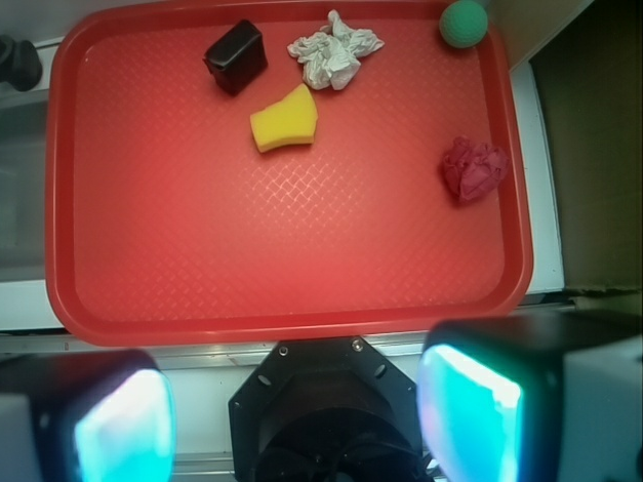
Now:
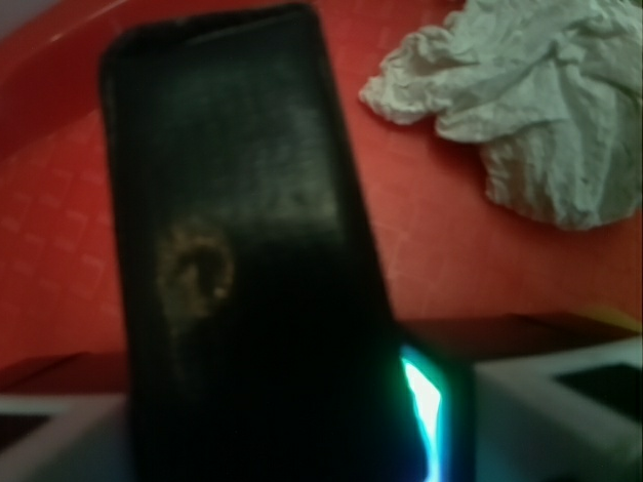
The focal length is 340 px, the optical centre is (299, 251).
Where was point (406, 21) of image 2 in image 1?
[309, 35]
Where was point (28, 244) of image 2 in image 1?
[198, 48]
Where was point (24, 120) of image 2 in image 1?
[209, 19]
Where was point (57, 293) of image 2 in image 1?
[201, 61]
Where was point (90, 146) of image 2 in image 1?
[222, 33]
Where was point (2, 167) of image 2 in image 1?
[197, 27]
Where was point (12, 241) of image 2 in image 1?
[194, 46]
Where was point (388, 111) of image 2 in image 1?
[290, 52]
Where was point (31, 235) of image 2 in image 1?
[199, 46]
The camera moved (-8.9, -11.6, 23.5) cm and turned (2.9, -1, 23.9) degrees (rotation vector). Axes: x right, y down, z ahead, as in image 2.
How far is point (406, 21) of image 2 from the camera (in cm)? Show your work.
In image 1: (309, 35)
Lens distortion: too large to triangulate
Depth by eye ≈ 7.6 cm
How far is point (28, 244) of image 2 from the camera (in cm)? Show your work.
In image 1: (198, 48)
Lens distortion: too large to triangulate
Depth by eye ≈ 7.4 cm
